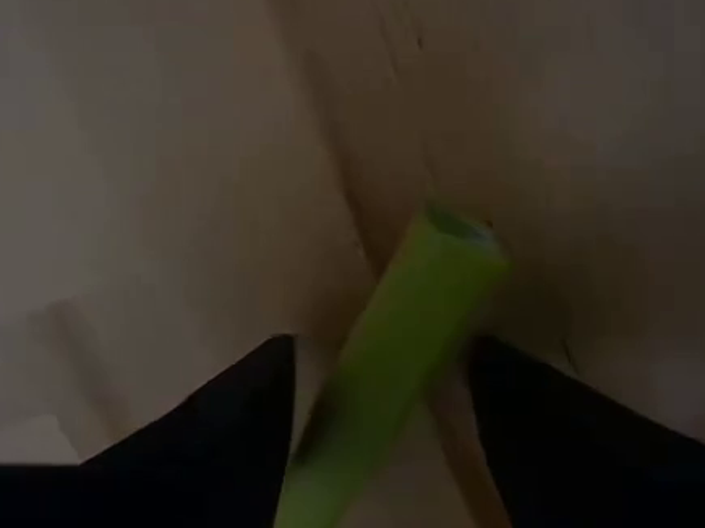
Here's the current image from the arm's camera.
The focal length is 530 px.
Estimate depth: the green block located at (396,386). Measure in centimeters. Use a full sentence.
The estimated depth of the green block located at (396,386) from the camera is 9.2 cm.
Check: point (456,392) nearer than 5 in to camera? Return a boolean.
True
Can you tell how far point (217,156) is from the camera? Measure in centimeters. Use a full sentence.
Relative to the camera, point (217,156) sits at a depth of 9.7 cm.
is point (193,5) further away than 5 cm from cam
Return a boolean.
True
